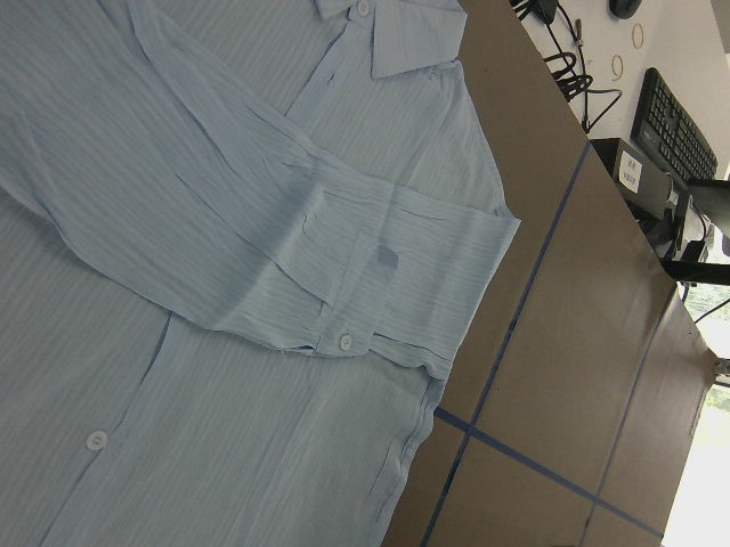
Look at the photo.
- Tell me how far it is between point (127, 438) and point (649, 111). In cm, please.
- Straight line: 105.7cm.
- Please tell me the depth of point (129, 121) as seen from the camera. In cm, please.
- Looks like 31.9cm.
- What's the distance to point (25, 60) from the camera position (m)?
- It's about 0.281m away.
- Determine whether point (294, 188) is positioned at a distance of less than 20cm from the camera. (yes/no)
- no
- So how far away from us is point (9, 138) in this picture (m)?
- That's 0.280m.
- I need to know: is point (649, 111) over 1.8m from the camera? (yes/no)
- no
